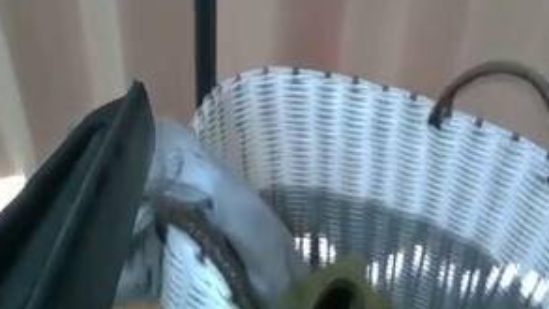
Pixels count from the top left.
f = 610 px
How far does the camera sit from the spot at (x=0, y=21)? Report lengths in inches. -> 34.8 in.
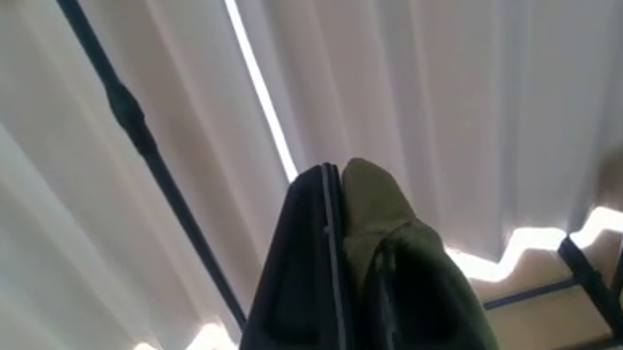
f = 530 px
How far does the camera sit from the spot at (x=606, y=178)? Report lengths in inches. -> 46.3 in.
